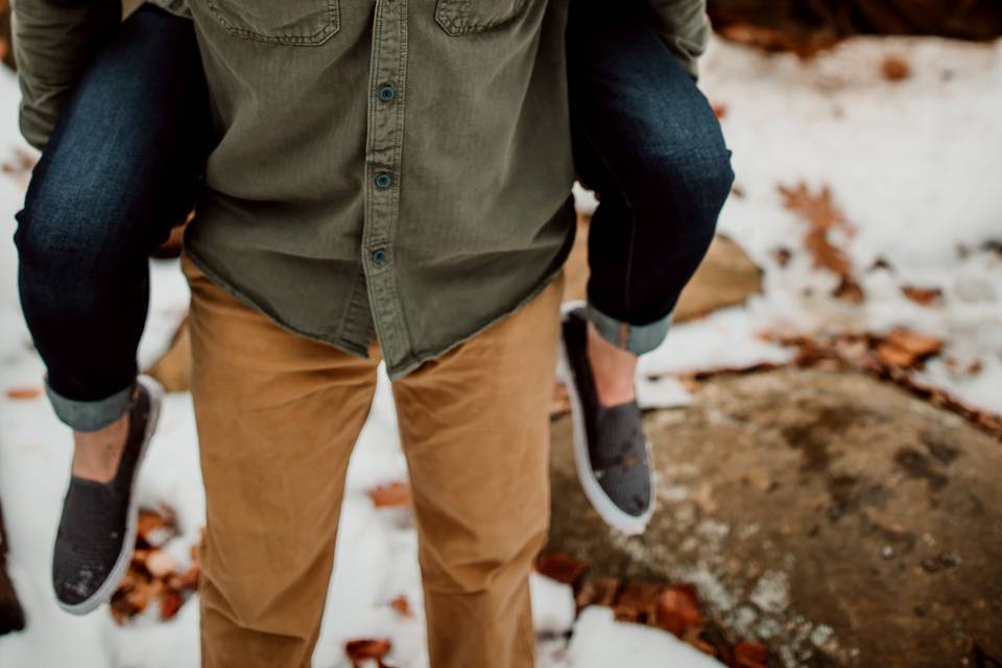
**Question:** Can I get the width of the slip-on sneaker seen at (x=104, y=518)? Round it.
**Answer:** about 8 cm

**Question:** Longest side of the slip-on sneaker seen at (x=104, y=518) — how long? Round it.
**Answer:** about 25 cm

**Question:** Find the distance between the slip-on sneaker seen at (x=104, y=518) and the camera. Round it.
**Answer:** about 131 cm

